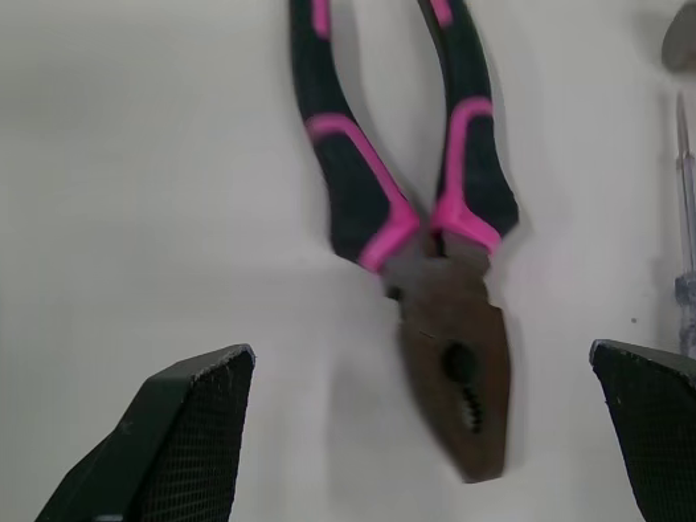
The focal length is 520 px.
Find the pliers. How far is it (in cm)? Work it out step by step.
Position in the image: (432, 268)
Opposite edges: (335, 252), (517, 211)
Size in pixels = √((517 - 335)² + (252 - 211)²) = 187 px
Real size ≈ 5.0 cm
Distance from the camera = focal length × real size / size in pixels = 520 × 5.0 / 187 = 13.9 cm
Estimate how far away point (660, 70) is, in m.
0.17
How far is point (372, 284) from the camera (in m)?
0.14
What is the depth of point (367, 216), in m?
0.13
